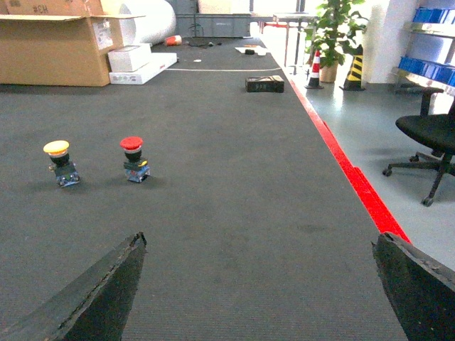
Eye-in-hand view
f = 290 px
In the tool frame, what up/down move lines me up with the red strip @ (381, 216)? down by 21.5 centimetres
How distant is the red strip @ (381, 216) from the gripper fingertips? 42.7 centimetres
